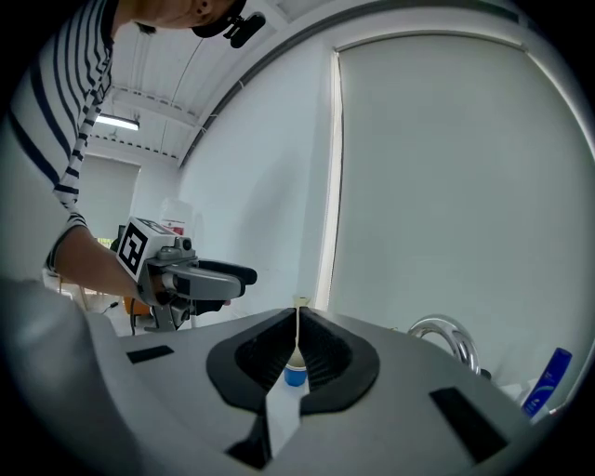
> distance from camera to the surface at (221, 173)?
A. 140.0 cm
B. 78.4 cm
B
> How much farther into the scene does the surface at (265, 143) lie than the surface at (219, 264)?
A. 14.8 cm
B. 31.7 cm
B
> Which is more close to camera, the surface at (179, 239) or the surface at (243, 174)?
A. the surface at (179, 239)
B. the surface at (243, 174)
A
> From where this photo was taken, how far away is the surface at (274, 271)?
A. 73.6 cm
B. 22.8 cm
C. 132.2 cm
D. 41.0 cm
D
> distance from camera to the surface at (231, 256)?
A. 115.5 cm
B. 57.3 cm
B
> If you stretched a string from the surface at (231, 256) straight to the surface at (221, 173), how long would it be?
A. 56.6 cm
B. 92.5 cm
A
> Taking depth into account, what's the distance between the surface at (179, 239) and the surface at (243, 174)?
A. 35.0 cm
B. 52.4 cm
C. 15.6 cm
D. 23.4 cm
B
